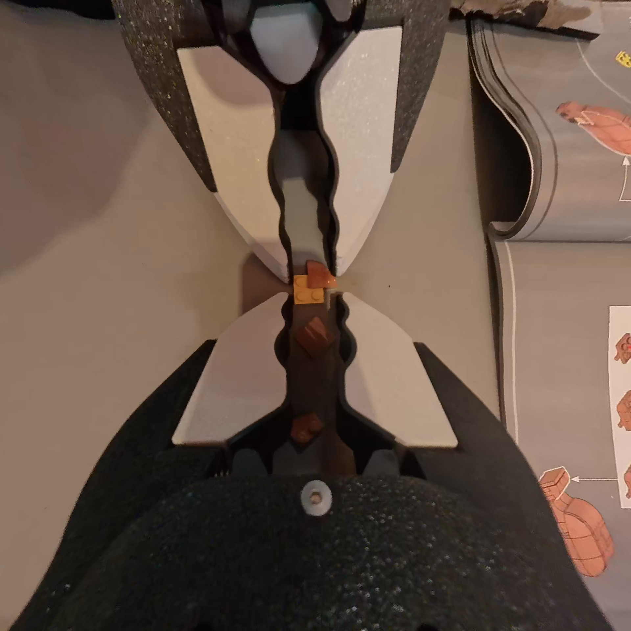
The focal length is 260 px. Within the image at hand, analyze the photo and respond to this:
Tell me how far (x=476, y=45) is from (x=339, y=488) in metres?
0.247

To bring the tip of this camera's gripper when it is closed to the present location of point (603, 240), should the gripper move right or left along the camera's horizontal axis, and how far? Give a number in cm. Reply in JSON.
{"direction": "right", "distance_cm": 15.2}

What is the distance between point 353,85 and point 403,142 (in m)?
0.026

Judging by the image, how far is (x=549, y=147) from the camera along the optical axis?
0.387 feet

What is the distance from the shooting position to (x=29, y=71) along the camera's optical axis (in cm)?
16.2

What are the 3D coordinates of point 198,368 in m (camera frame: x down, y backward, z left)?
(0.016, -0.082, 0.036)

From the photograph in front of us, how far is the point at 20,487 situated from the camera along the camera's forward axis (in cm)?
13.4

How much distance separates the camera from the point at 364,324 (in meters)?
0.103

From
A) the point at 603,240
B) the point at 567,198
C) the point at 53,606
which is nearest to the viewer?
the point at 53,606

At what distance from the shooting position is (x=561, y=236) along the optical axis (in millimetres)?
134

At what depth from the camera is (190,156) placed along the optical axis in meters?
0.097

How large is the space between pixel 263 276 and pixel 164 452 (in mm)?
104

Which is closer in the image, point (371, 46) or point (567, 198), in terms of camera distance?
point (371, 46)

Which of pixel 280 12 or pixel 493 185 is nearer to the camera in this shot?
pixel 280 12

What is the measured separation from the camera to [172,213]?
0.153 m

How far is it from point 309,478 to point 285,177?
15.5 cm

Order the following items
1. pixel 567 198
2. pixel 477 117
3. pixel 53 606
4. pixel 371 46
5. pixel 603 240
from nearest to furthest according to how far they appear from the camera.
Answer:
pixel 53 606 → pixel 371 46 → pixel 567 198 → pixel 603 240 → pixel 477 117

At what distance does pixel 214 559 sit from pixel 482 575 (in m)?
0.042

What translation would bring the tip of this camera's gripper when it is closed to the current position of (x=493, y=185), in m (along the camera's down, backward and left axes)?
(-0.067, -0.012, -0.105)

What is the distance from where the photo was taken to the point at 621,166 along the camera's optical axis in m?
0.116

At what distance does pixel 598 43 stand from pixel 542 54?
0.039m

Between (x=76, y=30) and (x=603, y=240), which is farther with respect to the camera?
(x=76, y=30)

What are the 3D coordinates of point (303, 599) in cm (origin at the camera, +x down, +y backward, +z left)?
(4.1, -3.9, 0.2)

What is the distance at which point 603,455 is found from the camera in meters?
0.136

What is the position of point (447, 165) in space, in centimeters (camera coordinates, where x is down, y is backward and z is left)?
(-8.9, -15.7, -7.9)

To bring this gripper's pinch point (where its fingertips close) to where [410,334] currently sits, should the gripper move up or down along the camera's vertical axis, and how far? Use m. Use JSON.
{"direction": "down", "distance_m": 0.020}

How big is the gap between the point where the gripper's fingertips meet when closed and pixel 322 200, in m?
0.059
